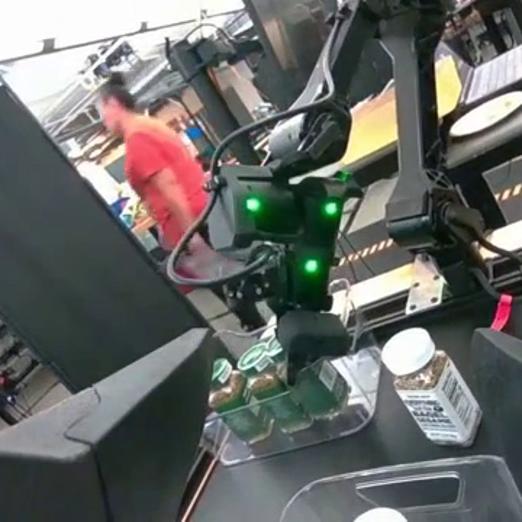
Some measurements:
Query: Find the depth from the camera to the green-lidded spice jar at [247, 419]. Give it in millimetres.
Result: 572 millimetres
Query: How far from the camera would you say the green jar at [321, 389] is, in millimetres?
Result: 510 millimetres
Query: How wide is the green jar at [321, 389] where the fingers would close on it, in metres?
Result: 0.055 metres
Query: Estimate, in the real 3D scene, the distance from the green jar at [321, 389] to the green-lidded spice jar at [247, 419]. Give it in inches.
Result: 4.7 inches
